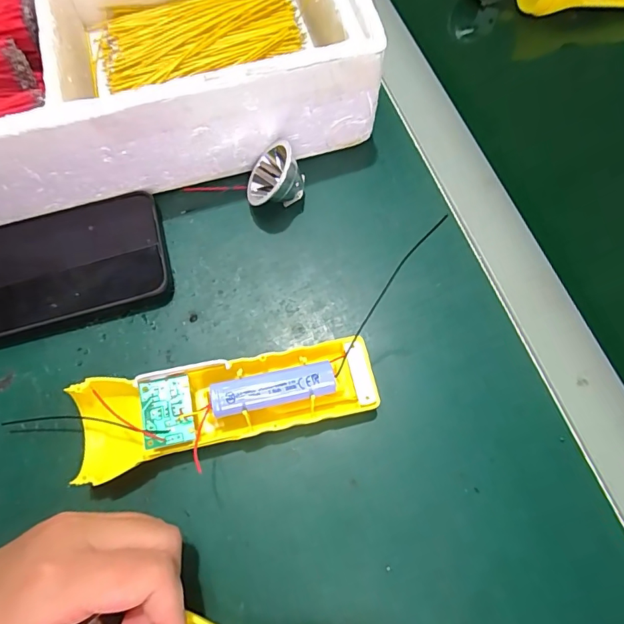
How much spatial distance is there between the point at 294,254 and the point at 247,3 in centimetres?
18.8

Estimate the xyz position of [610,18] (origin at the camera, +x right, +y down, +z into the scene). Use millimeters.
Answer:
(254, -250, 376)

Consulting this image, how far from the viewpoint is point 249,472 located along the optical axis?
250 mm

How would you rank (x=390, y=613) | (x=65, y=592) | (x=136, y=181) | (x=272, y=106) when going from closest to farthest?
(x=65, y=592) < (x=390, y=613) < (x=272, y=106) < (x=136, y=181)

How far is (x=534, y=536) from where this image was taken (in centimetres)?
23.5

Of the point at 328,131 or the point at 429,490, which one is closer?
the point at 429,490

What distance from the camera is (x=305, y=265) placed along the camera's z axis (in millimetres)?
294

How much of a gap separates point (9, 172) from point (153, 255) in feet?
0.29

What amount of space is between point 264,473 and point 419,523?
8.8cm

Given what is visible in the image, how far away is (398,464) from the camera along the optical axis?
24.7 centimetres

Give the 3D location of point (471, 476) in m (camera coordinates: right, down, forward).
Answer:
(0.088, 0.091, 0.244)

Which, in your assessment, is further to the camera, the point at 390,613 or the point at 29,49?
the point at 29,49

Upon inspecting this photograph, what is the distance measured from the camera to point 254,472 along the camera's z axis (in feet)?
0.82

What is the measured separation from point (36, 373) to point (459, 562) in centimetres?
26.3

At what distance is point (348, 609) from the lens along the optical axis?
224mm

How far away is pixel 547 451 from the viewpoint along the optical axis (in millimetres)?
249

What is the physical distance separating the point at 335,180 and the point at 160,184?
121mm

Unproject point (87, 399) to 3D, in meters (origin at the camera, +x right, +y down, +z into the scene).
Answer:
(-0.125, 0.049, 0.246)

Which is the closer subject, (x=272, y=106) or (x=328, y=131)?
(x=272, y=106)

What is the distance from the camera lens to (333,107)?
281mm

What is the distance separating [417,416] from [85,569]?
6.90 inches

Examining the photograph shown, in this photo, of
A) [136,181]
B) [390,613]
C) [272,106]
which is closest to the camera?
[390,613]

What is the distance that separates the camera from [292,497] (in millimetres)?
245
